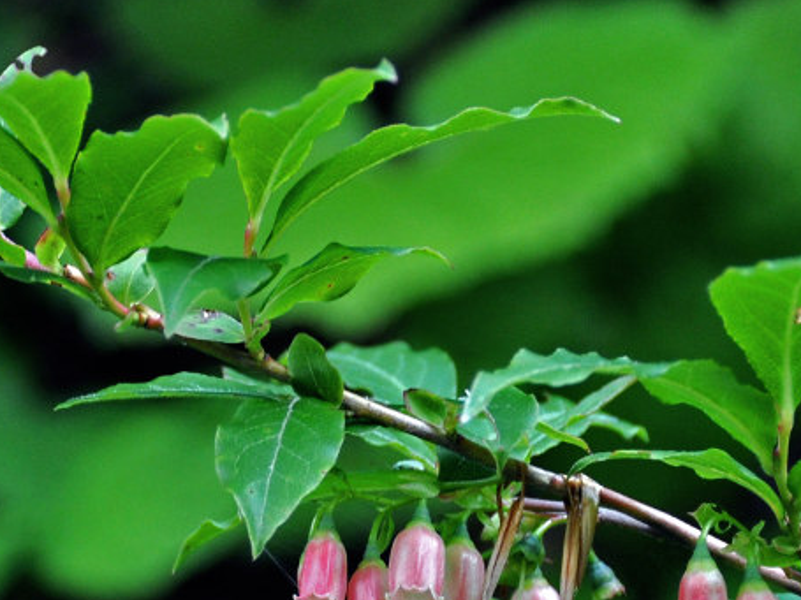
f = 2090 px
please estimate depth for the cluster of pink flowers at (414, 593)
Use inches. 7.0 in
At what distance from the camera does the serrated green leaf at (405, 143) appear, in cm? 16.8 cm
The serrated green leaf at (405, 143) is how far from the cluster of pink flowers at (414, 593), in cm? 3.8 cm
